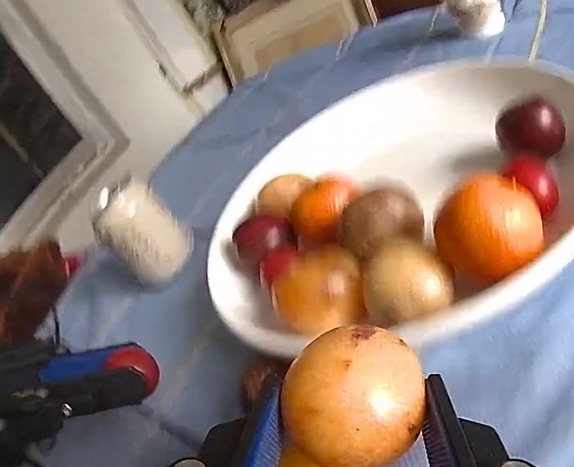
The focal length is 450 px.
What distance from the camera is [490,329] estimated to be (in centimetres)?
18.0

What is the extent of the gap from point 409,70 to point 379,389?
0.424m

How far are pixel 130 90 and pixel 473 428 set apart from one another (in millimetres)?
1624

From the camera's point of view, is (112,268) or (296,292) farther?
(112,268)

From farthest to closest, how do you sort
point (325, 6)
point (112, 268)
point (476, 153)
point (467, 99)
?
point (325, 6) → point (112, 268) → point (467, 99) → point (476, 153)

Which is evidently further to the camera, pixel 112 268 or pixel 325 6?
pixel 325 6

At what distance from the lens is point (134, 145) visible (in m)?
1.509

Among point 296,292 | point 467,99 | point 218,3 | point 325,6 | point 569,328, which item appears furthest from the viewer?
point 218,3

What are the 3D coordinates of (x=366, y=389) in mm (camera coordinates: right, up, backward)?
(18, -37, -101)

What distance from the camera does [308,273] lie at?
0.202m

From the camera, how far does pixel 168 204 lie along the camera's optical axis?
1.759ft

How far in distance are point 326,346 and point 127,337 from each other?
0.304 metres

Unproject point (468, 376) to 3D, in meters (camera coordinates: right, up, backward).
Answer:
(0.076, -0.060, -0.171)

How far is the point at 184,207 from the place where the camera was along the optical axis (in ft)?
1.637

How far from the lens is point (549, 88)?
240 mm

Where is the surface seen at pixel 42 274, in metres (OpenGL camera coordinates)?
(-0.482, -0.068, -0.784)

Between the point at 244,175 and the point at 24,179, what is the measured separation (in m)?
1.214

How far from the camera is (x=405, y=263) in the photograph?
18.3cm

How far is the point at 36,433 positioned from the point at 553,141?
0.935ft

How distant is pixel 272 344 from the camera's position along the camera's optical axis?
0.643 feet

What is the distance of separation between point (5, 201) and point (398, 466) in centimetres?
150.3

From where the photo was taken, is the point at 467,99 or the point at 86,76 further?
the point at 86,76

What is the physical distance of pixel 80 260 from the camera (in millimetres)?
890
